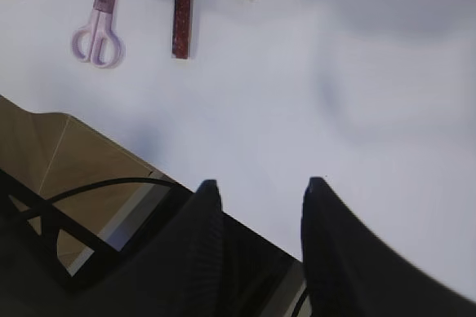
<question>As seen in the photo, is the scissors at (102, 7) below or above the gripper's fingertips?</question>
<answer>above</answer>
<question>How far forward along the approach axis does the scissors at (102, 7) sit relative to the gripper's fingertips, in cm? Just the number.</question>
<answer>29.5</answer>
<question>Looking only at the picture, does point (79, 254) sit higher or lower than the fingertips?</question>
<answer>lower</answer>
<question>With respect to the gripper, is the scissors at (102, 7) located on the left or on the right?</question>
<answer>left</answer>
